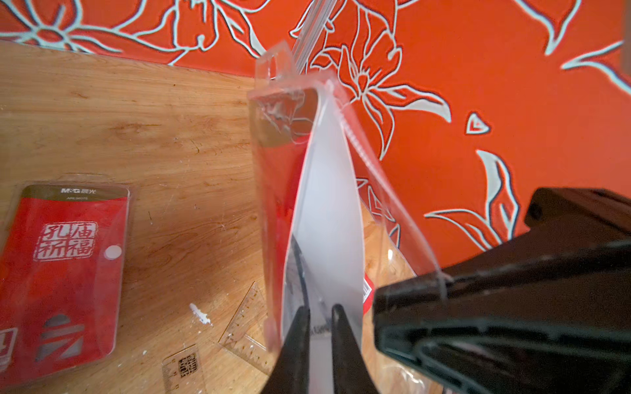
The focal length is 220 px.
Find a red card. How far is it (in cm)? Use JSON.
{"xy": [62, 257], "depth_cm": 19.9}
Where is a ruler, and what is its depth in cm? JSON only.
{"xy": [182, 375], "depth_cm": 20.5}
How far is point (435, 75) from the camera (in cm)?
44.2
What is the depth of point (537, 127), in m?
0.366
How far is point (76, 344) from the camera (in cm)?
17.7
